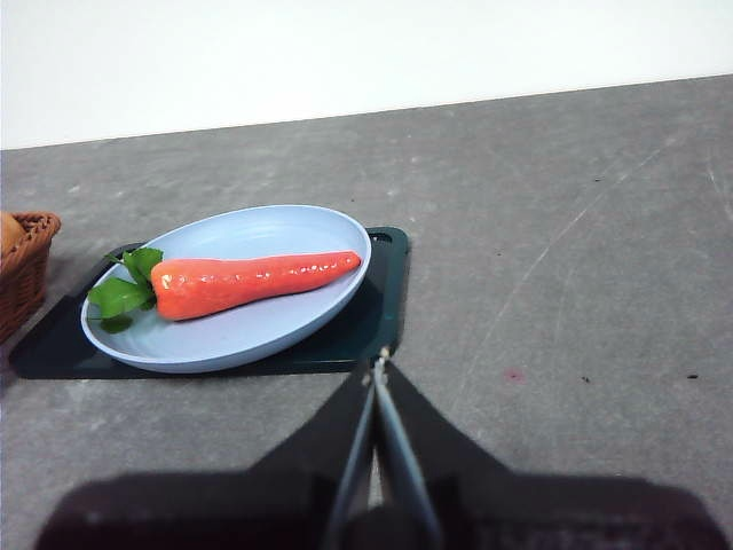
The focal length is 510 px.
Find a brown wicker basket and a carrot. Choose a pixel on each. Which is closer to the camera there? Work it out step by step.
Brown wicker basket: pixel (24, 264), depth ≈ 37.5 cm
Carrot: pixel (195, 287), depth ≈ 33.8 cm
Depths: 33.8 < 37.5
Answer: carrot
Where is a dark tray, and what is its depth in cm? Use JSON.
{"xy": [54, 350], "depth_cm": 35.5}
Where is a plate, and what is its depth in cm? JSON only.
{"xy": [235, 337], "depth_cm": 33.6}
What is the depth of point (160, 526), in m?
0.05
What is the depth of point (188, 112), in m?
0.78
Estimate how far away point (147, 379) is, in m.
0.33
